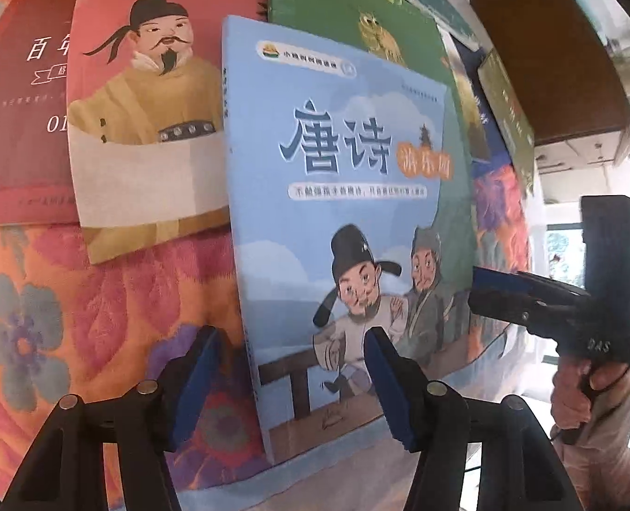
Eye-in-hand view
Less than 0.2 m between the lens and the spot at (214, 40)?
Yes
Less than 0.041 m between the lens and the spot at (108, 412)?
No
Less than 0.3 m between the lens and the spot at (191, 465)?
Yes
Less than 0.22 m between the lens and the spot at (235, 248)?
Yes
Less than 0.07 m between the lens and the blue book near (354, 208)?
No
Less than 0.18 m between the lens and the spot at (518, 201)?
No
